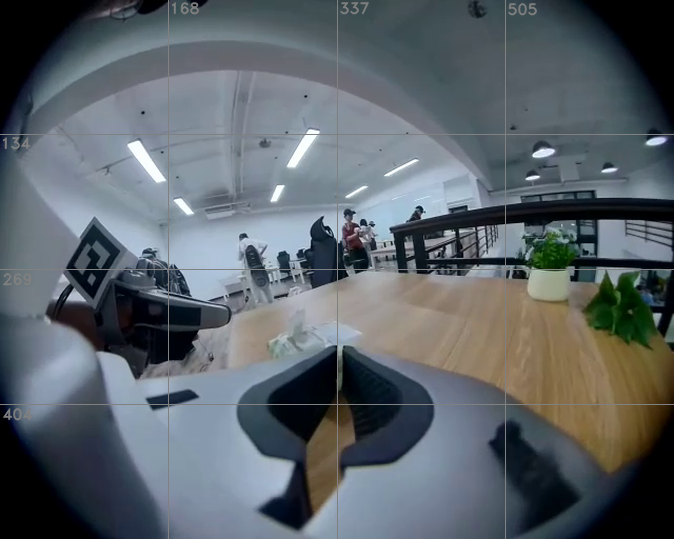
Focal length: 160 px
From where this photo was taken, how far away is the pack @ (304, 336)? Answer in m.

0.26

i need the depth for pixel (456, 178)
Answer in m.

3.66

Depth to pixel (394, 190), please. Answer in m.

5.27

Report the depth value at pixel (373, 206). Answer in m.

5.88

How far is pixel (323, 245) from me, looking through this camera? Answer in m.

1.23

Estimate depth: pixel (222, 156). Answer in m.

2.63

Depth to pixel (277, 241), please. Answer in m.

5.37

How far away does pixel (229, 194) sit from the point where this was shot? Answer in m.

4.27

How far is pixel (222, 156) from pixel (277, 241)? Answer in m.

3.18

